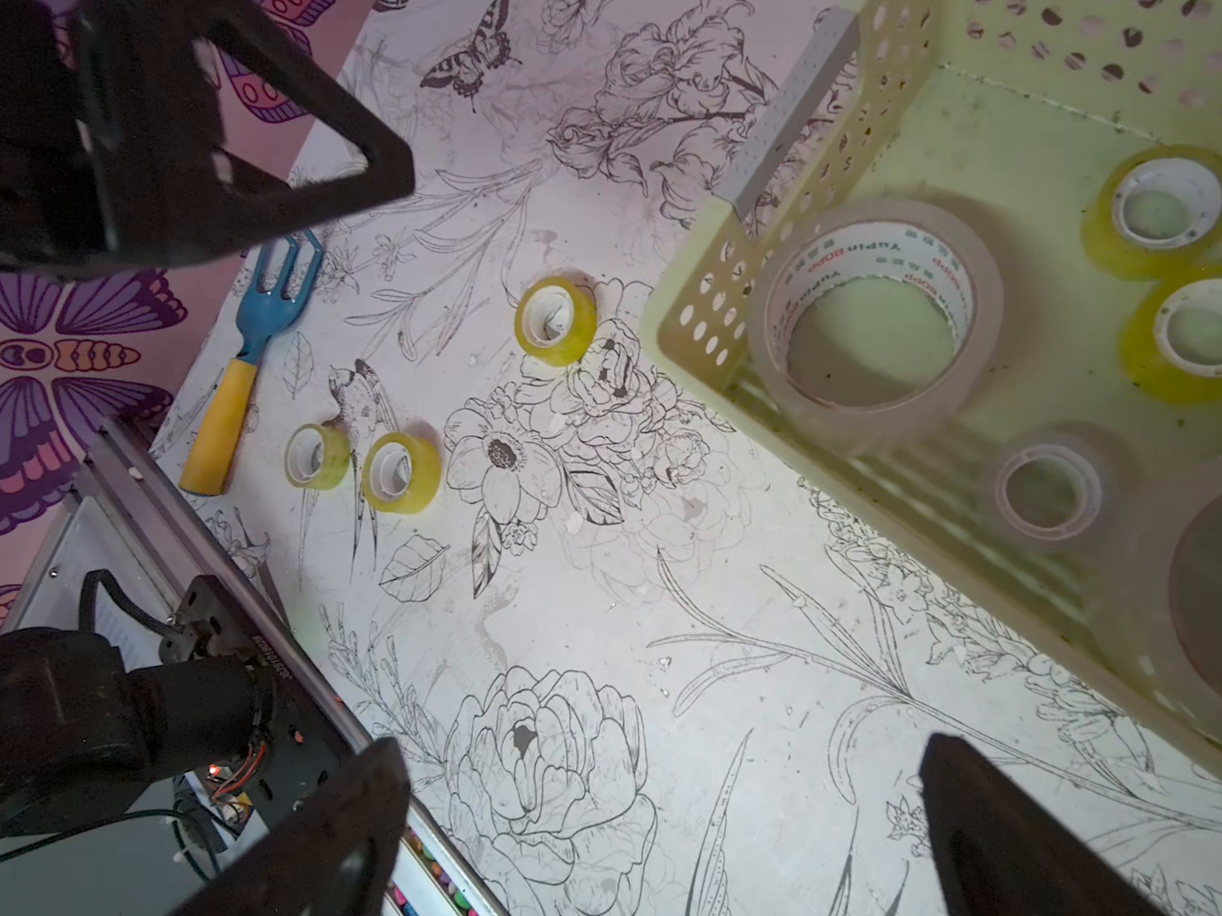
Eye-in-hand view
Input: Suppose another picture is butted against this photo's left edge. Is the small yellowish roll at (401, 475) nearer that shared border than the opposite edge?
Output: yes
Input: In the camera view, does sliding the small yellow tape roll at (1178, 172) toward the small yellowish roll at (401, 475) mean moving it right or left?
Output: left
